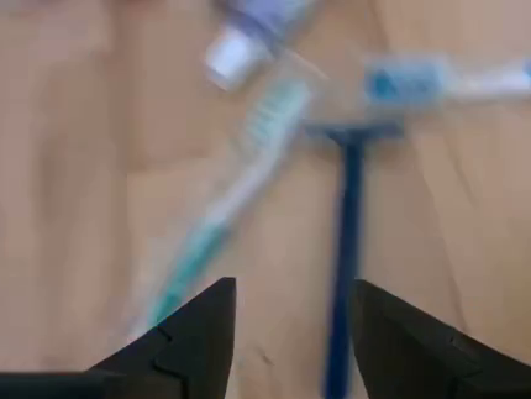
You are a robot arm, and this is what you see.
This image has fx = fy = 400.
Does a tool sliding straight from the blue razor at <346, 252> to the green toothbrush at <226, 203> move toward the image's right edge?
no
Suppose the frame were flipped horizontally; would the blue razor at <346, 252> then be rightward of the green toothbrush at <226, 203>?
no
